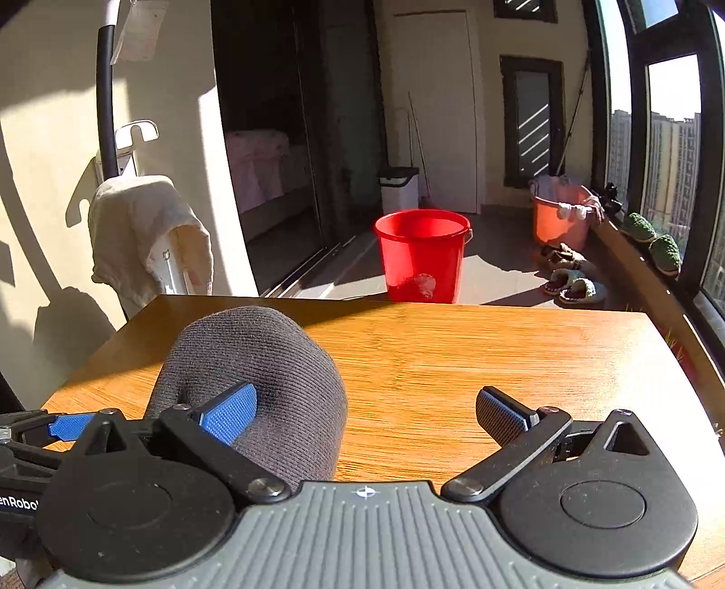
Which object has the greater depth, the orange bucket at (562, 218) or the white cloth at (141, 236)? the orange bucket
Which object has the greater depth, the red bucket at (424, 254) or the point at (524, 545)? the red bucket at (424, 254)
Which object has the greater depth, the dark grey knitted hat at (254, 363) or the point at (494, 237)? the point at (494, 237)
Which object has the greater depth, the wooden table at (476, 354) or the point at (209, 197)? the point at (209, 197)
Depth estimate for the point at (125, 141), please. approximately 42.5 cm
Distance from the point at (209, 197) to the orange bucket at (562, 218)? approximately 163.3 cm
